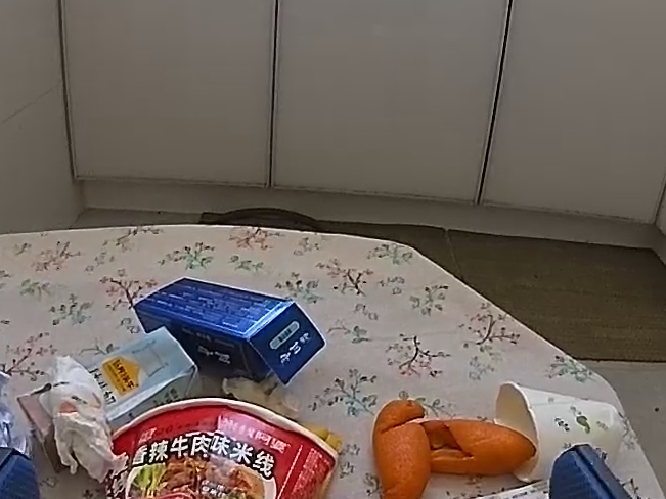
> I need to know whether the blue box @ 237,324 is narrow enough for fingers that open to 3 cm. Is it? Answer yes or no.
no
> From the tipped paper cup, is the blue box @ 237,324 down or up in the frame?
up
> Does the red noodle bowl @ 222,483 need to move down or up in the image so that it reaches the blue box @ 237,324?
up
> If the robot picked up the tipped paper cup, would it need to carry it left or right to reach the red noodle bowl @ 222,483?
left
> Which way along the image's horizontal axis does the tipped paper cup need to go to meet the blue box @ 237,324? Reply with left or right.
left
